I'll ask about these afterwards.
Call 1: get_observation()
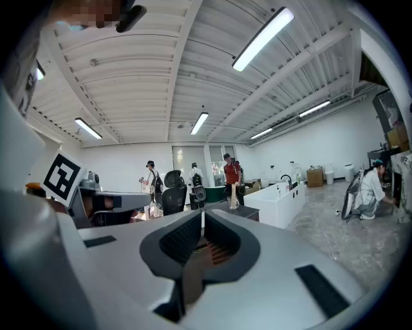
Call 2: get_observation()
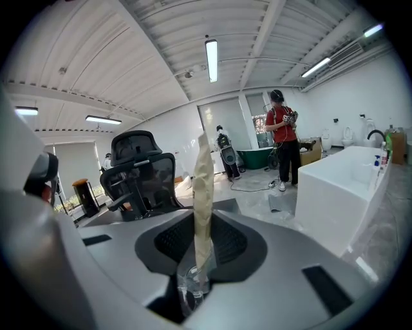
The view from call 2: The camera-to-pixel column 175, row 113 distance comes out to 3.24m.
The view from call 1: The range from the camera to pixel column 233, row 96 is 2.12m.
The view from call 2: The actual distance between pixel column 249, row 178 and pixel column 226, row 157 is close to 0.78m.
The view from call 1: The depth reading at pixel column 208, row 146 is 4.75m.
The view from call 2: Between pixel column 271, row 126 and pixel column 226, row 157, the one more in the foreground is pixel column 271, row 126.
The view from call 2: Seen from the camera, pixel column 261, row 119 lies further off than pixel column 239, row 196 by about 1.50m.
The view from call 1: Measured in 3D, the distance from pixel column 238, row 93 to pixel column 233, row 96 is 0.15m.
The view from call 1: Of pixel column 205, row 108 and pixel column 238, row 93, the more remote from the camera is pixel column 205, row 108.
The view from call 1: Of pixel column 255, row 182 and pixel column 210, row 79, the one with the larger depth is pixel column 255, row 182.
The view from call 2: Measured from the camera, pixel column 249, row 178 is 2.25m away.
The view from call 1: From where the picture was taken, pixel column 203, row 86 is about 1.75m away.
